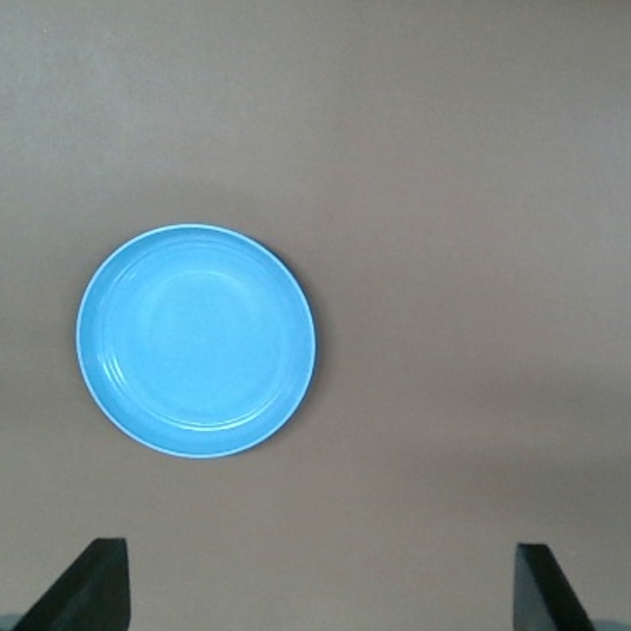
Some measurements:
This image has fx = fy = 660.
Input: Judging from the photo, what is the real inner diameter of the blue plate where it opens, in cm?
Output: 18.8 centimeters
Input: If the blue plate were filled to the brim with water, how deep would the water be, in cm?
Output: 1.5 centimeters
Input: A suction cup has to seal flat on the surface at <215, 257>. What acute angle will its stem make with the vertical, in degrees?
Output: 9 degrees
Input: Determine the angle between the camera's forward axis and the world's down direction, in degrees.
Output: 9 degrees
